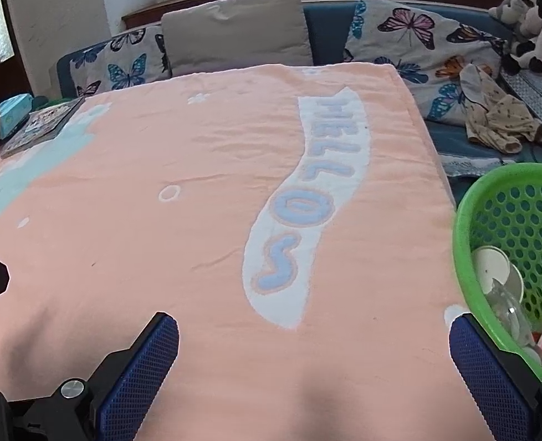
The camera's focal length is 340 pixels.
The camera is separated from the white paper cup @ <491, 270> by 11 inches.
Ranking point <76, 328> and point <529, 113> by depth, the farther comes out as point <529, 113>.
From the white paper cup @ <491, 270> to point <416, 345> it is 6 inches.
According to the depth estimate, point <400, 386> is 7 inches from the camera.
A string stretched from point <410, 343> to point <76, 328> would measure 10 inches.
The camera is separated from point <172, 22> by 47 inches.
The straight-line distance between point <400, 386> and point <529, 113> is 43 inches.
